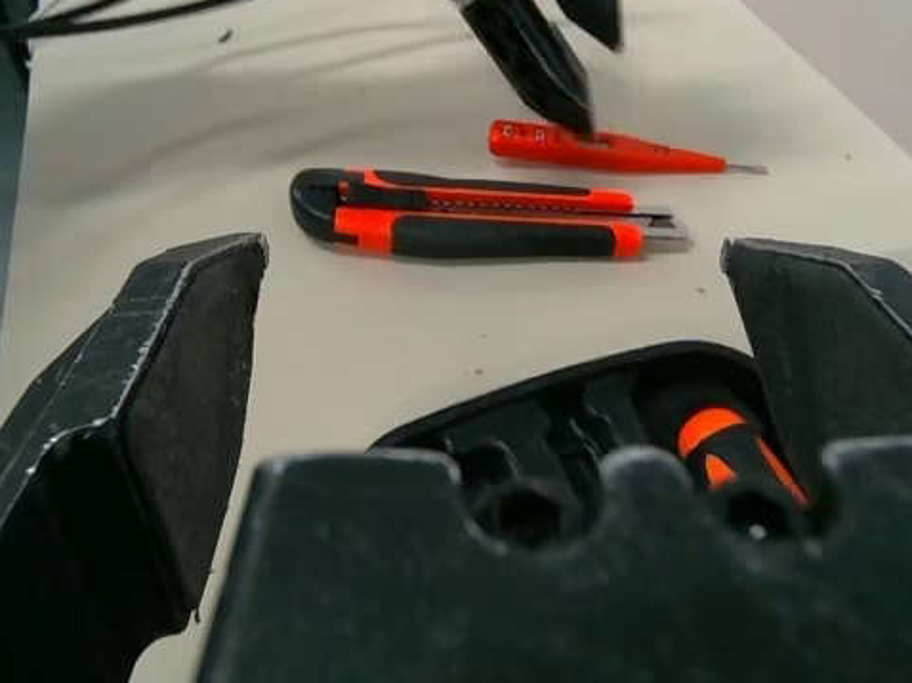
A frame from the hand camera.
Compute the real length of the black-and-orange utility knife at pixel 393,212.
about 15.4 centimeters
